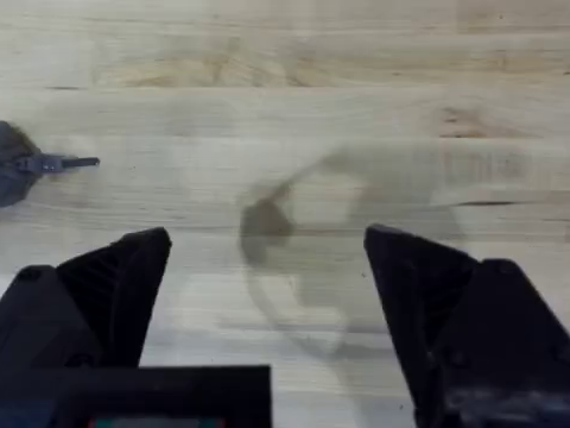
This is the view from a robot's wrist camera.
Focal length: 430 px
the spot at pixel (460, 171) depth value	0.393 metres
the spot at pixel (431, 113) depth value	0.392 metres
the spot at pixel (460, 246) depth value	0.396 metres
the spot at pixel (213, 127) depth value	0.400 metres
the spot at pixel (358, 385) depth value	0.407 metres
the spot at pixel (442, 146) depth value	0.393 metres
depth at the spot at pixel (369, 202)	0.398 metres
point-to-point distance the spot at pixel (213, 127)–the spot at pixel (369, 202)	0.160 metres
